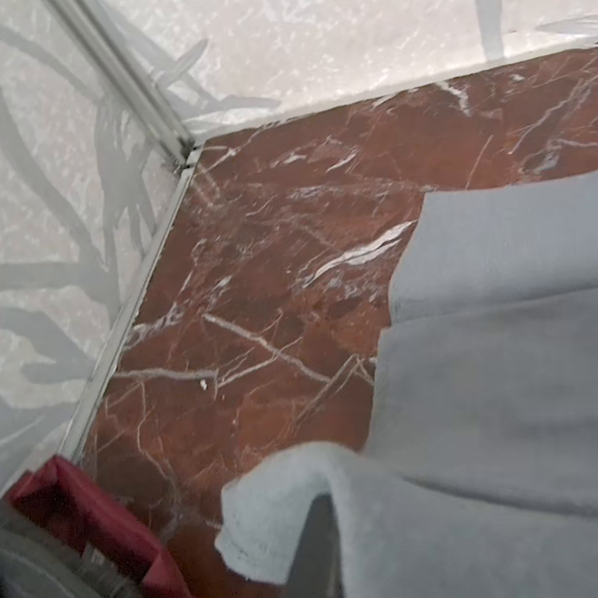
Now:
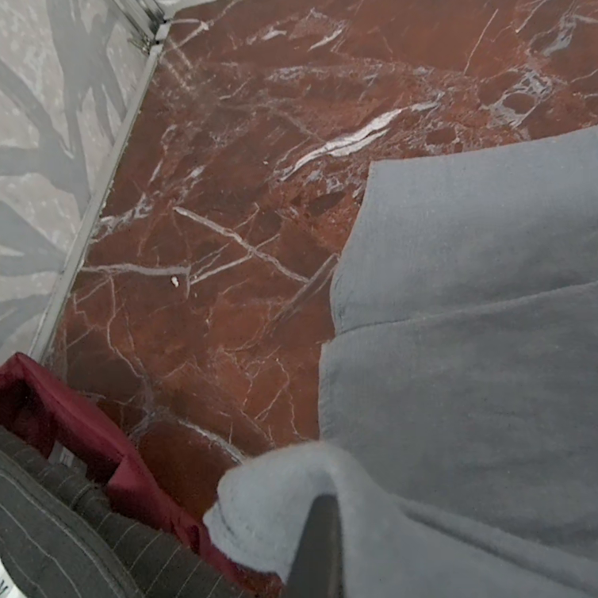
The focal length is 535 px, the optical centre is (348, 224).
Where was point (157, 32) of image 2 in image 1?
[188, 158]
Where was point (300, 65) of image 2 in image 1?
[318, 185]
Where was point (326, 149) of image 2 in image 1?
[344, 258]
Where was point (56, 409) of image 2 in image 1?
[91, 509]
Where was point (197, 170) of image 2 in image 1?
[225, 280]
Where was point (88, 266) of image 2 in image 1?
[120, 371]
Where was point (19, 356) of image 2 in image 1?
[56, 459]
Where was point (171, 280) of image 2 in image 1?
[200, 383]
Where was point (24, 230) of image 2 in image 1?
[60, 339]
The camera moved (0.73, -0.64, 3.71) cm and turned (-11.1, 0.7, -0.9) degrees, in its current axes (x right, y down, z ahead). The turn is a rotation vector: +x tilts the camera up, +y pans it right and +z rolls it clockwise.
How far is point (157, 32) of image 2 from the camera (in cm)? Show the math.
Match in image 1: (188, 158)
Lens distortion: small, but non-square pixels can throw off triangulation
Depth by eye ≈ 57.5 cm
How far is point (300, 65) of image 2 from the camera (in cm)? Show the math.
Match in image 1: (318, 185)
Lens distortion: small, but non-square pixels can throw off triangulation
Depth by eye ≈ 44.8 cm
